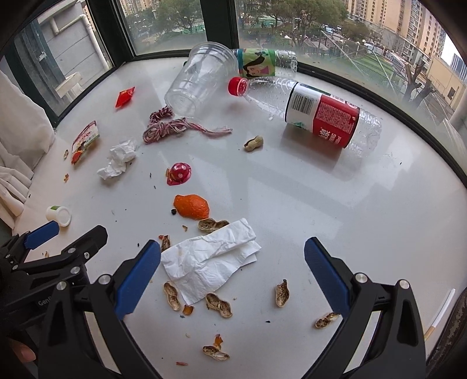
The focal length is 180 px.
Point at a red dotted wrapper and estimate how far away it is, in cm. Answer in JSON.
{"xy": [179, 173], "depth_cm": 20.5}
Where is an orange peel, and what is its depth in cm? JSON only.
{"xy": [191, 206], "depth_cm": 18.7}
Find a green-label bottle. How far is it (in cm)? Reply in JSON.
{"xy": [262, 66], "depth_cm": 25.7}
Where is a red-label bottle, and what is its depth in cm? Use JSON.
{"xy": [315, 112], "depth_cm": 18.0}
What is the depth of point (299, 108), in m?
0.188
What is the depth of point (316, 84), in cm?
28.4
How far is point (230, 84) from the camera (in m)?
0.233
